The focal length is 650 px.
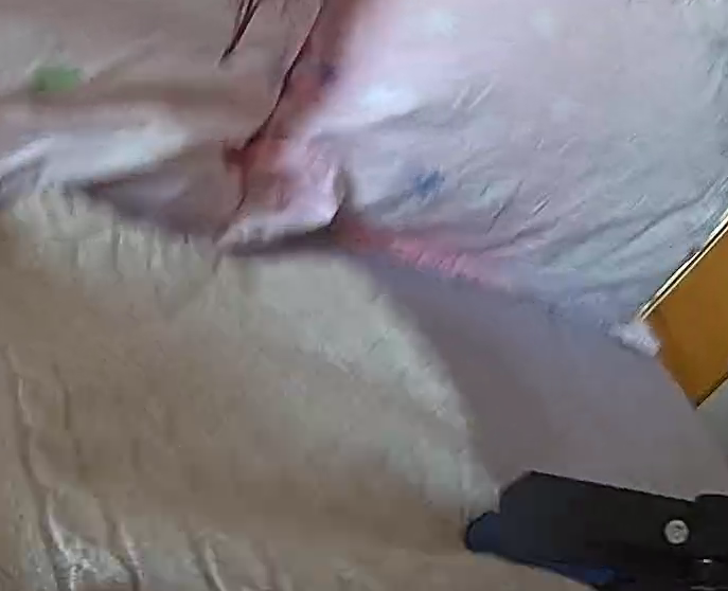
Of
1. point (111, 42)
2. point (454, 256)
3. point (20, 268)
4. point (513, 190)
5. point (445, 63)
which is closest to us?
point (20, 268)

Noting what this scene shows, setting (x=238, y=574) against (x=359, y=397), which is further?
(x=359, y=397)

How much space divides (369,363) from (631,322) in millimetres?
497

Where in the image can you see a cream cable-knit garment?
[110,494]

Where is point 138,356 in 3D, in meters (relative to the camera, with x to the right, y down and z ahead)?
(-0.073, 0.018, 0.202)

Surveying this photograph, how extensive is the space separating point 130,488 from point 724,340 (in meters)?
1.828

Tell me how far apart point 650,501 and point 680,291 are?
1.829 meters

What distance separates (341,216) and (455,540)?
0.276m

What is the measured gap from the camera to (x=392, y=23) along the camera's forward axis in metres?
0.372

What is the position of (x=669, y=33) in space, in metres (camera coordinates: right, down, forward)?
(0.229, -0.207, 0.423)

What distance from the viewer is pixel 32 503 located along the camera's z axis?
0.406ft

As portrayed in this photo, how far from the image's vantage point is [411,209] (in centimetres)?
43.6

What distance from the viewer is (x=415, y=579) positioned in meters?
0.156

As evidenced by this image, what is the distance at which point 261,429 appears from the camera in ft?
0.640

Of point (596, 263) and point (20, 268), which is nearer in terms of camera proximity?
point (20, 268)

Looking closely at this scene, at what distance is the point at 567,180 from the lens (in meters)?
0.450

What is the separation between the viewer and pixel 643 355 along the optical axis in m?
0.672

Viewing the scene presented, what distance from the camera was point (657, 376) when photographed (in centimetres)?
64.5
